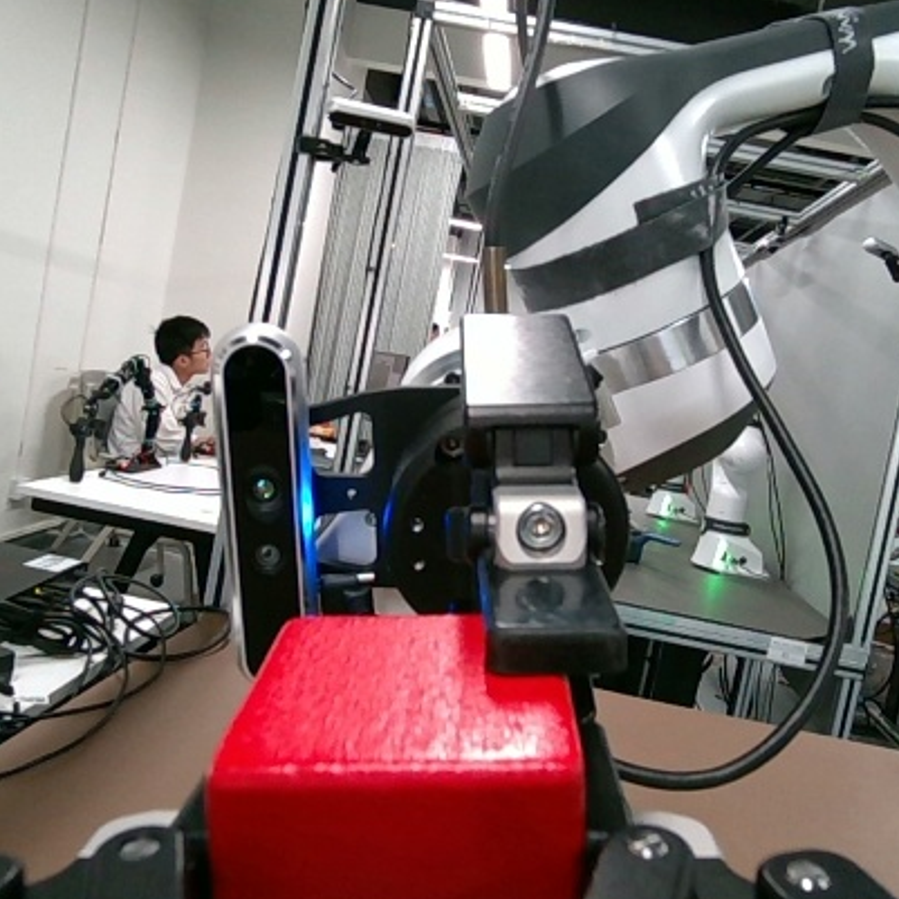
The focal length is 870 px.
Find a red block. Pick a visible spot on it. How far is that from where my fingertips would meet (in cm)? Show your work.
Where the fingertips would meet: pixel (416, 768), depth: about 16.4 cm
Red block: pixel (397, 799), depth: about 11.4 cm
Ahead = object depth - fingertip depth = 11.4 - 16.4 = -5.0 cm
Right of the fingertips: about 0.1 cm
Down from the fingertips: about -1.5 cm
Straight-line distance = sqrt(ahead^2 + right^2 + down^2) = sqrt((-5.0)^2 + 0.1^2 + (-1.5)^2) = 5.2 cm
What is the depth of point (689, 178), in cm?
33.2
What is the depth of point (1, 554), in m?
1.201
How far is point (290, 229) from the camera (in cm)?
124.1
